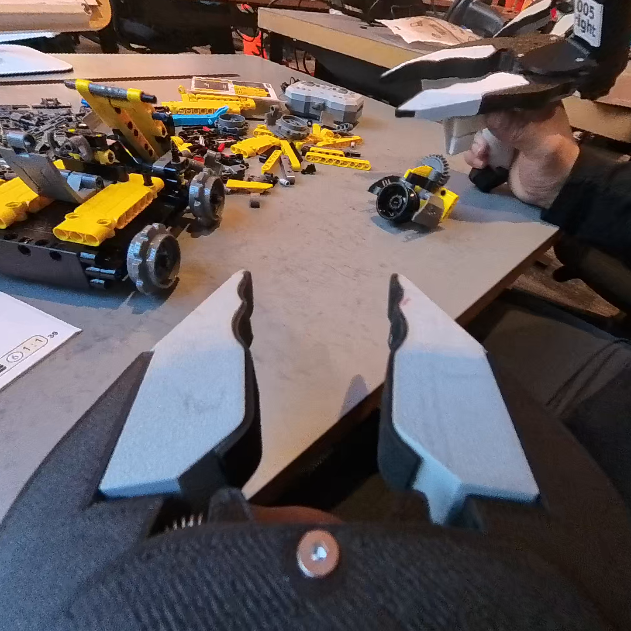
how far between the surface at (583, 259) and the surface at (101, 446)
Options: 143.5 cm | 101.9 cm
Answer: 101.9 cm
How much further from the camera does the surface at (583, 259) appear to be than the surface at (462, 91)?
Options: 54.6 cm | 133.5 cm | 85.4 cm
Answer: 54.6 cm
Which is nearer to us in this shot, the surface at (119, 226) or the surface at (13, 452)?
Options: the surface at (13, 452) | the surface at (119, 226)
Answer: the surface at (13, 452)
Is the surface at (101, 446) in front of the surface at (277, 512), as seen from the camera?
Options: No | Yes
Answer: Yes
Give me the depth of the surface at (152, 353).
Options: 53.5 cm | 9.2 cm | 16.5 cm | 29.7 cm
Answer: 9.2 cm
